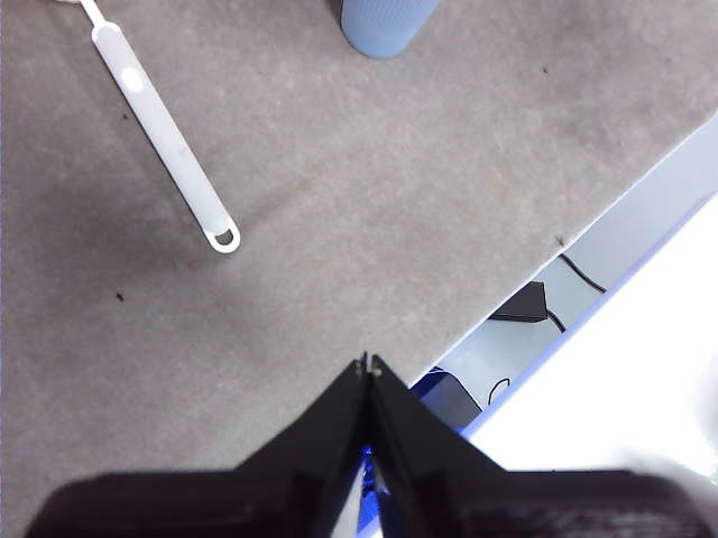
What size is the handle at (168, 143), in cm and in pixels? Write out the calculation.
Physical size ≈ 17.0 cm
Endpoints: (98, 23), (232, 250)
Size in pixels = sqrt((232 - 98)^2 + (250 - 23)^2) = 264 px
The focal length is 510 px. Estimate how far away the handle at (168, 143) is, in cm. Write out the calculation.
Depth = focal length * physical size / size in pixels = 510 * 17.0 / 264 = 32.8 cm
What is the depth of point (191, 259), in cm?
31.7
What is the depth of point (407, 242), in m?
0.364
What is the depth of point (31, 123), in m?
0.318
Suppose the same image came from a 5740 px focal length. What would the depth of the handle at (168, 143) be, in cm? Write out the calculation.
Depth = focal length * physical size / size in pixels = 5740 * 17.0 / 264 = 369.6 cm
